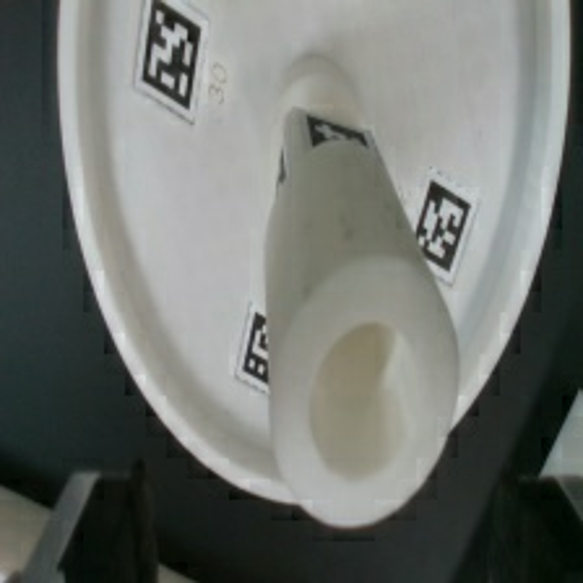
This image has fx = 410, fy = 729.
What's nearer the camera in this picture, pixel [253, 532] or pixel [344, 407]? Closer: pixel [344, 407]
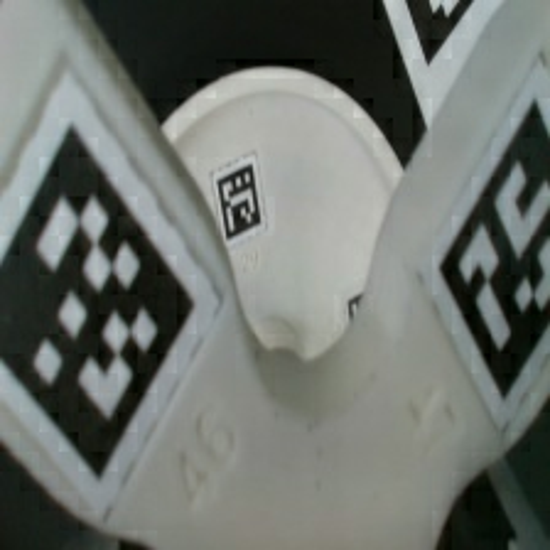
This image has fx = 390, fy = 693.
What's nearer the camera in this picture, pixel [148, 239] or pixel [246, 271]? Closer: pixel [148, 239]
